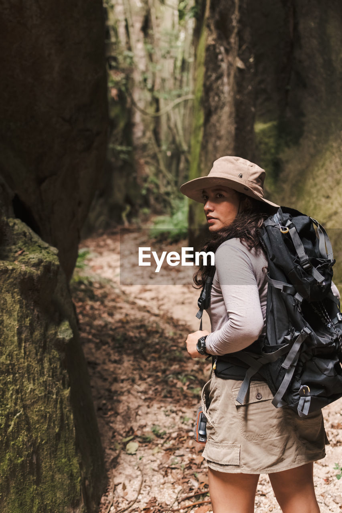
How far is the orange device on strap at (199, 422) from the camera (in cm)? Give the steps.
Edge pixels: (200, 406), (200, 442)
True span ≈ 18.0 cm
Apparent span = 442 - 406 = 36 px
Focal length ≈ 420 px
Depth = focal length × true span / apparent span = 420 × 18.0 / 36 = 210.0 cm
